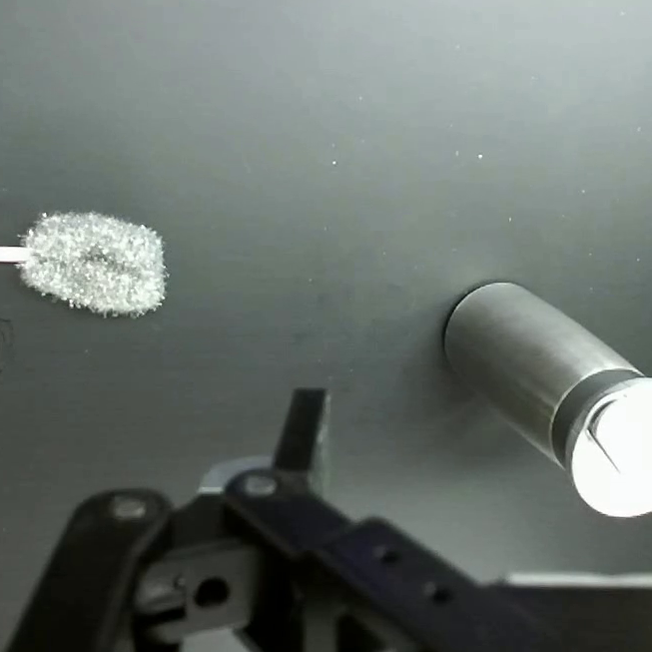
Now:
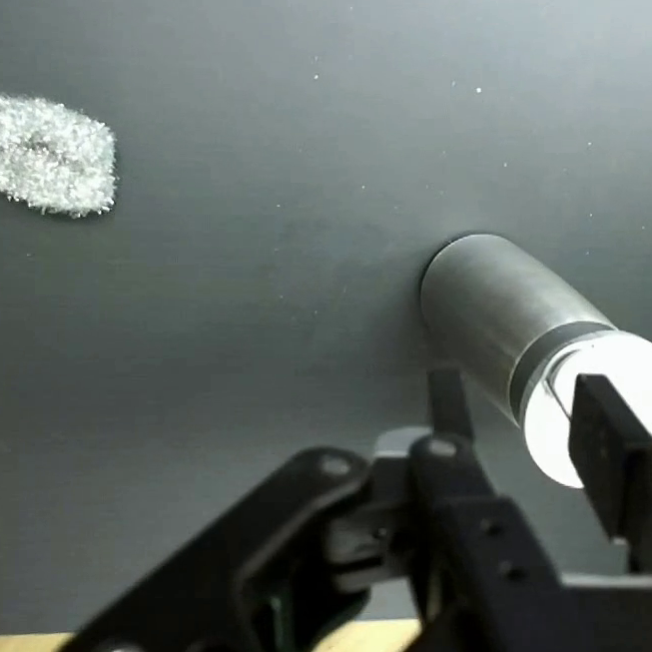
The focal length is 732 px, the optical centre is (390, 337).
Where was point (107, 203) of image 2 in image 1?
[160, 299]
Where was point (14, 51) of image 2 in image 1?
[62, 172]
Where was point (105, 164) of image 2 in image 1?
[157, 265]
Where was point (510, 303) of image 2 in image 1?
[539, 354]
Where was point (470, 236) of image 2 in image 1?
[486, 286]
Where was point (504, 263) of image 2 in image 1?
[524, 313]
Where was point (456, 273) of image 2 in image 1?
[480, 325]
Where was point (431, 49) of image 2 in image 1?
[435, 125]
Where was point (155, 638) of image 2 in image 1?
on the gripper
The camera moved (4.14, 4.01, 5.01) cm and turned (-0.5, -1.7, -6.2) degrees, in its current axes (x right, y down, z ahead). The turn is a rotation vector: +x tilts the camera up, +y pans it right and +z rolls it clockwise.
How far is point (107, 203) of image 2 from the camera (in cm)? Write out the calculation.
In image 1: (160, 299)
Lens distortion: small
Corrected for the turn = (160, 299) rotated by (0.5, 1.7, 6.2) degrees = (189, 270)
Disparity in x = 189 - 107 = 82 px
Pixels from centre = 189 - 390 = -201 px
Depth = (focal length · move right - pixels from centre · move ahead) / disparity = (732 · 4.14 - (-201) · 5.01) / 82 = (3030.48 - (-1007.01)) / 82 = 4037.49 / 82 = 49.2 cm
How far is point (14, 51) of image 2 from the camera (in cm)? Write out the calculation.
In image 1: (62, 172)
Lens distortion: small
Corrected for the turn = (62, 172) rotated by (0.5, 1.7, 6.2) degrees = (107, 134)
Disparity in x = 107 - 14 = 93 px
Pixels from centre = 107 - 390 = -283 px
Depth = (focal length · move right - pixels from centre · move ahead) / disparity = (732 · 4.14 - (-283) · 5.01) / 93 = (3030.48 - (-1417.83)) / 93 = 4448.31 / 93 = 47.8 cm
